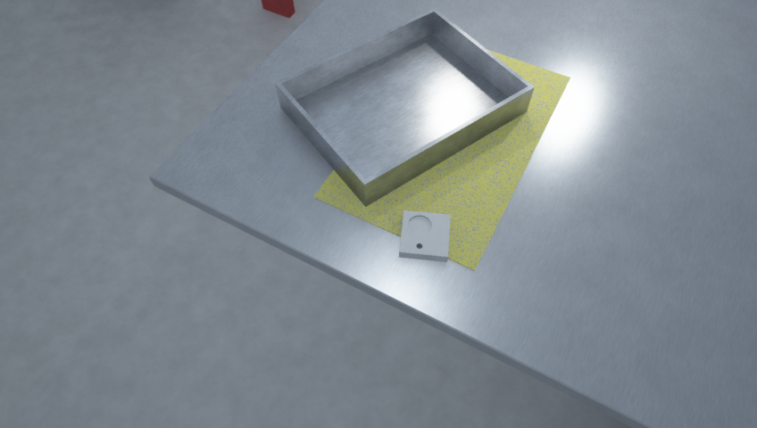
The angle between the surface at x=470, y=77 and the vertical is 90 degrees.
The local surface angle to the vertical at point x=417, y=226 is 90 degrees.
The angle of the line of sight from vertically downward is 34 degrees.
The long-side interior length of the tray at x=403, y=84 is 33.6 centimeters.
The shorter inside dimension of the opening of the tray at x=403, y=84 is 25.4 centimeters.
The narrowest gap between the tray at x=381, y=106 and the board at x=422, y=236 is 4.8 centimeters.
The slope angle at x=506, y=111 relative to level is 90 degrees.
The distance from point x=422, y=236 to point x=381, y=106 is 28.4 centimeters.
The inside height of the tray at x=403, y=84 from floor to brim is 5.1 centimeters.
